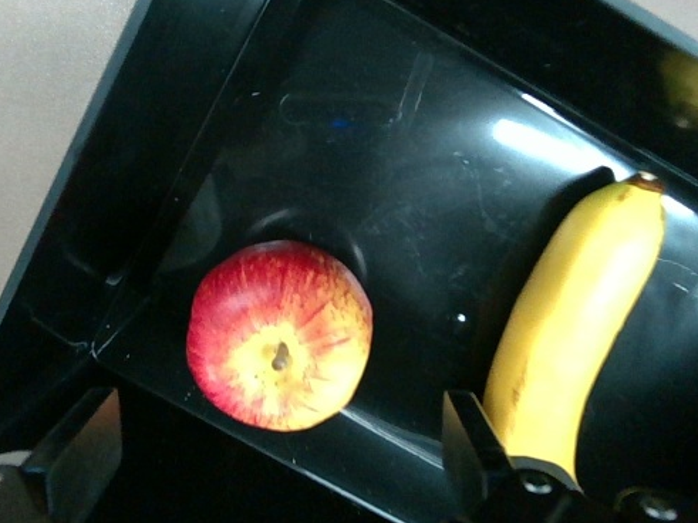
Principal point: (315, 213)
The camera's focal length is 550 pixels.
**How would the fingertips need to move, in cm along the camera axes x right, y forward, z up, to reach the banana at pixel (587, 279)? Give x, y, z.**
(11.8, 5.3, 3.6)

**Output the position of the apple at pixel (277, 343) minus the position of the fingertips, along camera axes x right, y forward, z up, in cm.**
(-0.3, 3.6, 1.5)

